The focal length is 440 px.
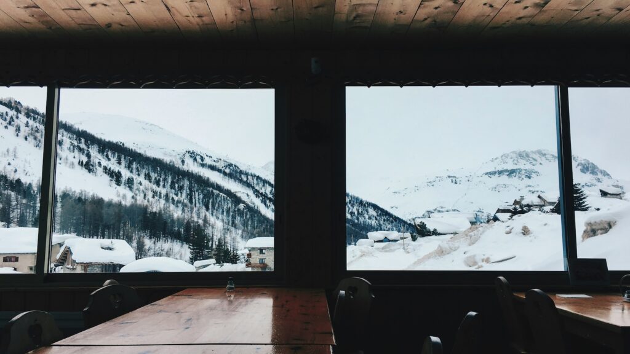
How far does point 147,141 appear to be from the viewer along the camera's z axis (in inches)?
149

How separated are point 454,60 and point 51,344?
342 centimetres

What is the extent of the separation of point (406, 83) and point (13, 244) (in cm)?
354

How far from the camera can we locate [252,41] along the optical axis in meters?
3.58

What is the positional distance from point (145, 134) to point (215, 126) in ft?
1.94

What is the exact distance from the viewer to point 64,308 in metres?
3.48

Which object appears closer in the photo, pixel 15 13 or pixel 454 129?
pixel 15 13

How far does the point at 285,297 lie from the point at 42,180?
2356 millimetres

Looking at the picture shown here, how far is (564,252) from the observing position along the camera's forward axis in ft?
12.1

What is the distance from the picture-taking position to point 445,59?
3.74 meters

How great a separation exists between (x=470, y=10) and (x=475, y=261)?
77.8 inches

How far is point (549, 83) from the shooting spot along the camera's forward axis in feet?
12.2

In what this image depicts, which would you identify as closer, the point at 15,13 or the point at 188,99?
the point at 15,13

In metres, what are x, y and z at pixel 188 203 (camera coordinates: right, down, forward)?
(-1.07, 0.22, 3.74)

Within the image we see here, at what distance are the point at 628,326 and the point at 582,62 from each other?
2435 mm

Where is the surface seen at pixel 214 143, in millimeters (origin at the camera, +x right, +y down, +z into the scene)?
(-875, -292, 3840)

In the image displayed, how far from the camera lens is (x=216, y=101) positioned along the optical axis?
3.87 metres

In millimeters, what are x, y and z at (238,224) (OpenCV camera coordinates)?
(-648, 404, 3736)

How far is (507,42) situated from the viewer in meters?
3.63

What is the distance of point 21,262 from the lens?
12.0 feet
